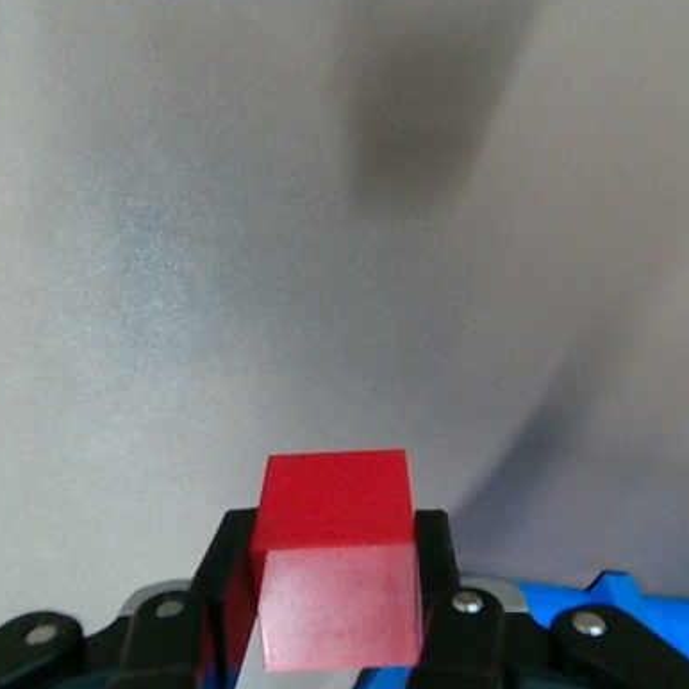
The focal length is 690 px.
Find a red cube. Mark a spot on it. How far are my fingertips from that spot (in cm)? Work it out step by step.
Where the fingertips would meet: pixel (335, 545), depth ~ 16.4 cm
Red cube: pixel (334, 559), depth ~ 14.4 cm
Ahead = object depth - fingertip depth = 14.4 - 16.4 = -2.0 cm
Right of the fingertips ~ 0.1 cm
Down from the fingertips ~ -0.4 cm
Distance = sqrt(ahead**2 + right**2 + down**2) = sqrt((-2.0)**2 + 0.1**2 + (-0.4)**2) = 2.0 cm
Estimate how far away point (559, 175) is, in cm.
23.4
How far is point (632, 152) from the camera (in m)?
0.232
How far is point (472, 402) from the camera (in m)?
0.292
